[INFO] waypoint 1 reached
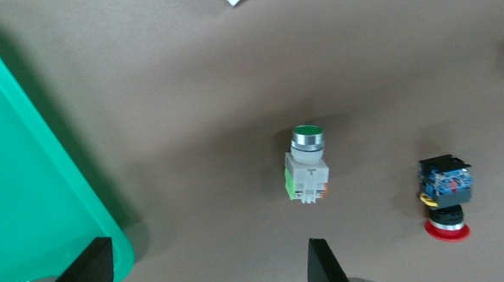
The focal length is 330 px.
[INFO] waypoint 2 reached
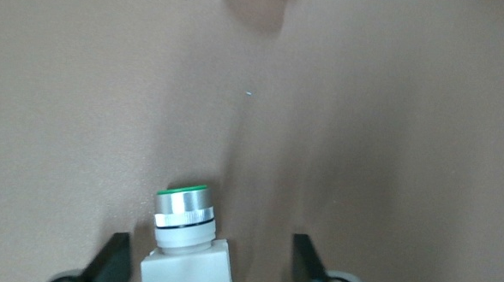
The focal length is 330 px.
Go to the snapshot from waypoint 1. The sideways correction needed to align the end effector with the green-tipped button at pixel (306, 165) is 0.074m to the right.
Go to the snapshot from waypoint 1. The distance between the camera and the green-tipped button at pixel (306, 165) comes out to 0.285m.
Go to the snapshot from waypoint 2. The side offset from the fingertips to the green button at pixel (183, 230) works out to 0.011m to the left.
